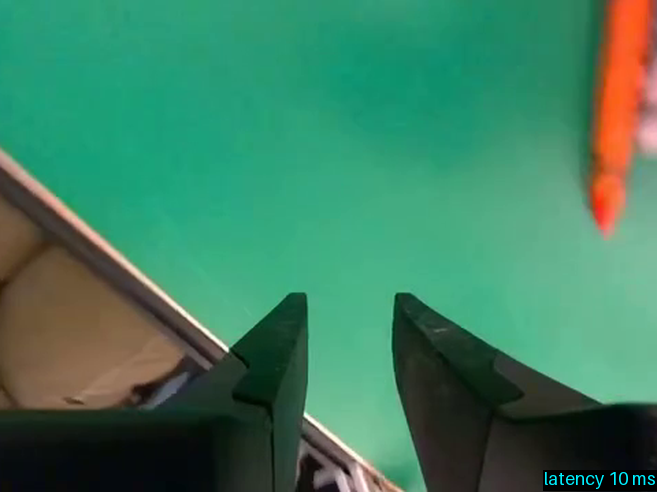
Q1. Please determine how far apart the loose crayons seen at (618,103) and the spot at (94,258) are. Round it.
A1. Approximately 21 centimetres.

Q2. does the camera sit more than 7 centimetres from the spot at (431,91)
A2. yes

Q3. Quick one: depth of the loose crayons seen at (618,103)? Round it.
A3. Approximately 12 centimetres.

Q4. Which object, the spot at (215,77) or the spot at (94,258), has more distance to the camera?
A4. The more distant is the spot at (94,258).

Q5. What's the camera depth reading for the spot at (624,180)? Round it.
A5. About 13 centimetres from the camera.

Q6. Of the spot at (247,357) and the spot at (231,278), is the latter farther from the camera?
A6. yes

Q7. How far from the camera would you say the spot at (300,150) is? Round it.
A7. About 16 centimetres from the camera.

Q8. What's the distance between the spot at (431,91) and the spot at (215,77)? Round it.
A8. It's about 7 centimetres.

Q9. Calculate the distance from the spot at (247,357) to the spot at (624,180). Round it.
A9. I'd say 12 centimetres.

